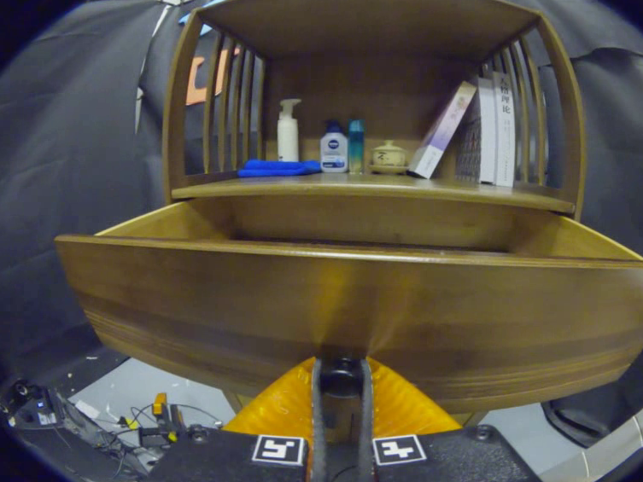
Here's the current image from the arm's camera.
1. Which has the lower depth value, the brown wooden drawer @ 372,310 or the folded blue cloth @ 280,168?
brown wooden drawer
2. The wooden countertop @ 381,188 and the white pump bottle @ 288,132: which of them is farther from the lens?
white pump bottle
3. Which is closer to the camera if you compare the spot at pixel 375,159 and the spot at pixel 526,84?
spot at pixel 526,84
